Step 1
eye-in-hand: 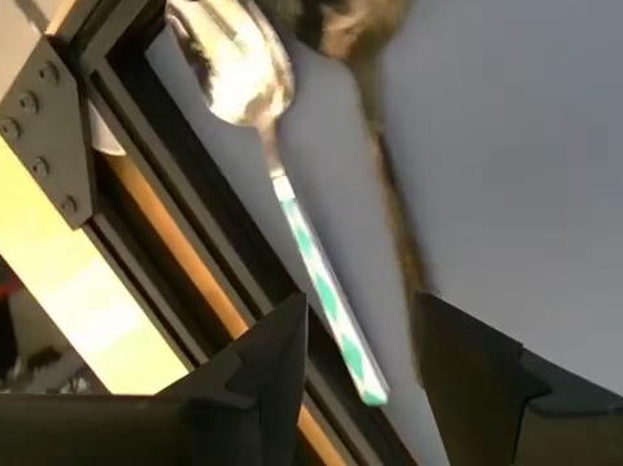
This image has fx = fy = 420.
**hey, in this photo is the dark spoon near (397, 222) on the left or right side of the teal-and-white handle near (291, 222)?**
Right

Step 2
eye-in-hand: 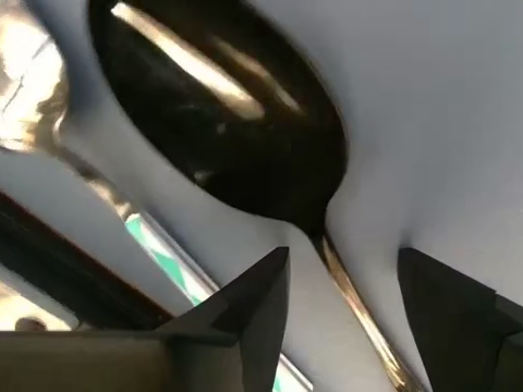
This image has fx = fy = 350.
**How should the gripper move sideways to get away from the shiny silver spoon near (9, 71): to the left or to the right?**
Right

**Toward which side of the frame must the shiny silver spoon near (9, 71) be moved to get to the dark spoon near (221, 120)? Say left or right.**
Right

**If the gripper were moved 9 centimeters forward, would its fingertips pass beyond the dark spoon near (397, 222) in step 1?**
Yes

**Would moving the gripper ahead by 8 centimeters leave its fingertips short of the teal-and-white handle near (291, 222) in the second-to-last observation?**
No

